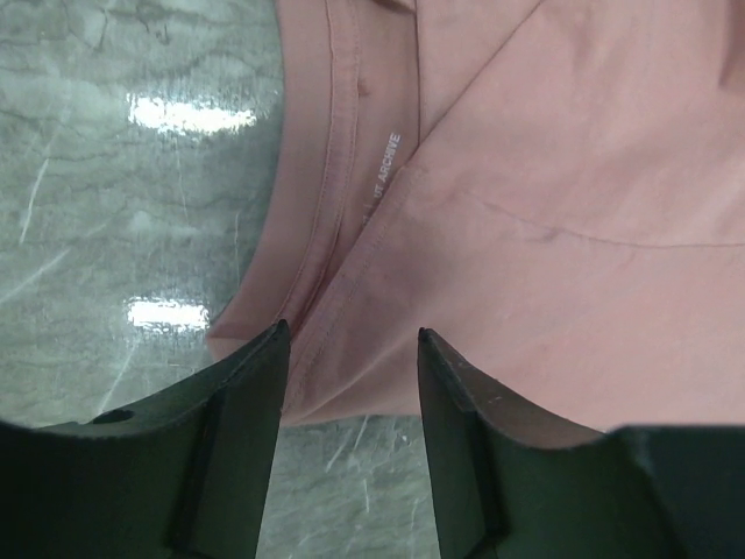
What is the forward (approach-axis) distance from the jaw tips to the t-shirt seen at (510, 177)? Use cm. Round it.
The t-shirt: 7 centimetres.
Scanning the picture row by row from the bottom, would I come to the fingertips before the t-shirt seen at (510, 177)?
Yes.
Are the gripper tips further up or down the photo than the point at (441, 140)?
In the photo, the gripper tips appear further down.
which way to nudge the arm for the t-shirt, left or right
Right, as far as I can tell.
